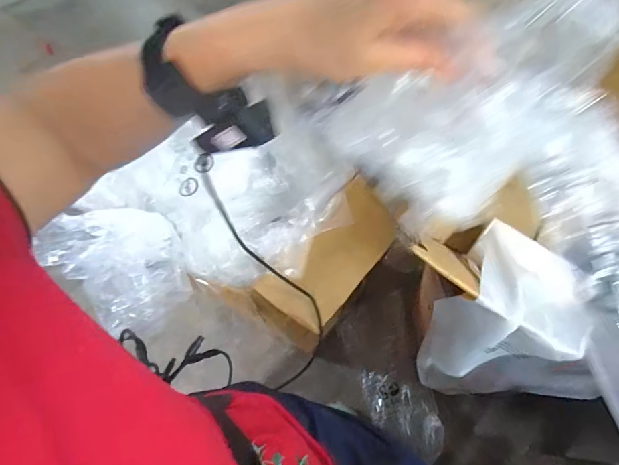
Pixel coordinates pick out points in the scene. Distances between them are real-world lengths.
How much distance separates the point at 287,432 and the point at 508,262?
0.343m

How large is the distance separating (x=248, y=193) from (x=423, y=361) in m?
0.411

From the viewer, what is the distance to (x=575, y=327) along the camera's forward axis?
1.568 feet

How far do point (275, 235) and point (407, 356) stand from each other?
571mm

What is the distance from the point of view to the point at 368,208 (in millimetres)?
610

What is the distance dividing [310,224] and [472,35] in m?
0.356

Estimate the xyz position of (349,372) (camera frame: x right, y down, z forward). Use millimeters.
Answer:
(105, 357, 991)

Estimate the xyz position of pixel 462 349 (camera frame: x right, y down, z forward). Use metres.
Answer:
(0.231, 0.175, 0.567)

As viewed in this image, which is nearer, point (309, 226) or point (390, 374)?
point (309, 226)

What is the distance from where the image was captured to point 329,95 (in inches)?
11.10

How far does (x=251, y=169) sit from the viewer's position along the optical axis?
667 millimetres

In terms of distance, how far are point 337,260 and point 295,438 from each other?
0.281 metres

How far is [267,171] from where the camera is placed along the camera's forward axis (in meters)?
0.682

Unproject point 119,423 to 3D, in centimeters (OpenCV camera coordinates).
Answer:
(-9.5, 9.6, 20.4)

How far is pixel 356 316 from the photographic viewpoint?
3.454 feet

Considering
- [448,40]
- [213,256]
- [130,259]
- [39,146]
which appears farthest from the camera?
[213,256]

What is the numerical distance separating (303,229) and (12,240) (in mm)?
371

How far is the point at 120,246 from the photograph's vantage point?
0.523 m

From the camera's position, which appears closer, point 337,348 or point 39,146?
point 39,146

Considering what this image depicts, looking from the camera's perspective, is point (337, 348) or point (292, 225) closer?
point (292, 225)

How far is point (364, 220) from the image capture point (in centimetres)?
60.9

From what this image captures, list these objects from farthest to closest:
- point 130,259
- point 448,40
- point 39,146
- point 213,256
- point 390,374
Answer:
1. point 390,374
2. point 213,256
3. point 130,259
4. point 39,146
5. point 448,40

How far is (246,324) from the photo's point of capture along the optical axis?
1.071m
